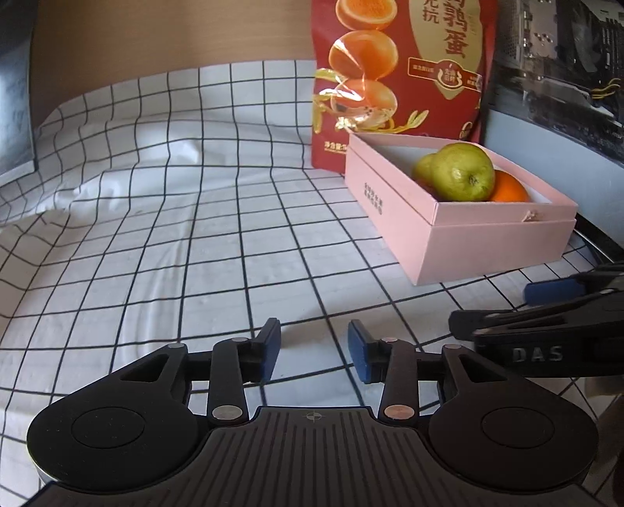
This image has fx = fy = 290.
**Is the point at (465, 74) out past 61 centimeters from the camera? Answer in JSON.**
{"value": false}

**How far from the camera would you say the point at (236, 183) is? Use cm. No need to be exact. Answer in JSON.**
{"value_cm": 36}

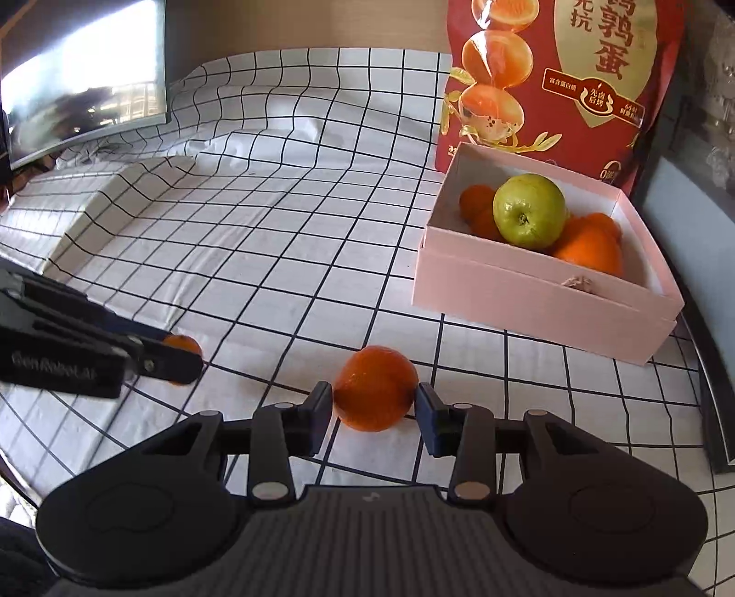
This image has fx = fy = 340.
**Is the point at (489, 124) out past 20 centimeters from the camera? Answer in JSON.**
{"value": true}

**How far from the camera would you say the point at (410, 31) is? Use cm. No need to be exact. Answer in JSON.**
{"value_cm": 35}

